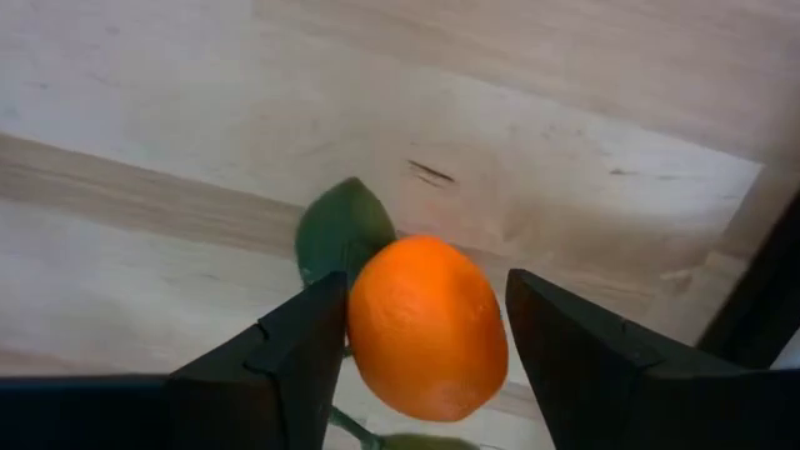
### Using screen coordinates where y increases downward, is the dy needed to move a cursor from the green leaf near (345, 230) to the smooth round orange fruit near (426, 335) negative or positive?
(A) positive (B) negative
A

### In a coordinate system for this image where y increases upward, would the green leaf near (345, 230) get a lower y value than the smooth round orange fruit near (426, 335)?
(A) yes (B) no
B

